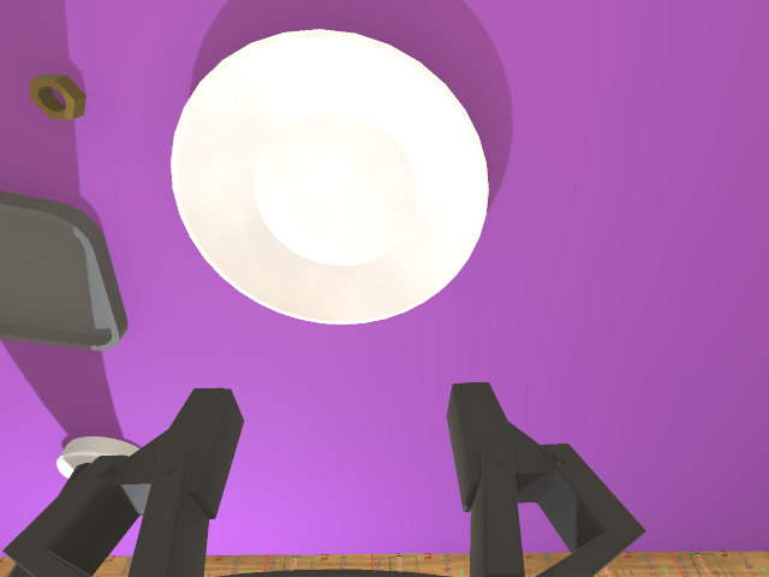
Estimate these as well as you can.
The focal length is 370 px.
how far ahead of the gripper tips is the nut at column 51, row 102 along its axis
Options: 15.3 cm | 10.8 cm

15.3 cm

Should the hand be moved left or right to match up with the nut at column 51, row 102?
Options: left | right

left

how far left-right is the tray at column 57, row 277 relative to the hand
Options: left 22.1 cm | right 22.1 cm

left 22.1 cm

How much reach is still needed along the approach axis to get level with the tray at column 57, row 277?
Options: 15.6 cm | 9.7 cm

15.6 cm

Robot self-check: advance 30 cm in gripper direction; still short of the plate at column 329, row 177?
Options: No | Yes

No

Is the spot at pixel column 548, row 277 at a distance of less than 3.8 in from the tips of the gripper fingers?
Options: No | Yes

No

